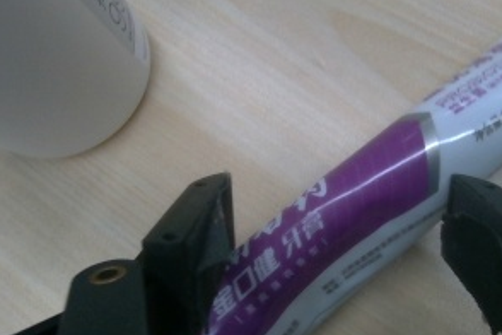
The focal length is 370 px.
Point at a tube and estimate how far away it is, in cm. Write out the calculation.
Location: (367, 211)
Endpoints: (361, 149), (427, 228)
Span in pixels = sqrt((427 - 361)**2 + (228 - 149)**2) = 103 px
True span ~ 2.9 cm
Depth = focal length * true span / span in pixels = 370 * 2.9 / 103 = 10.4 cm
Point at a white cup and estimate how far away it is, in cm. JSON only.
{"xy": [48, 50], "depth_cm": 9.7}
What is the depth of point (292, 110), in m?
0.14
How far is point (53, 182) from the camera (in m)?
0.14
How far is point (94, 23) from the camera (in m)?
0.11
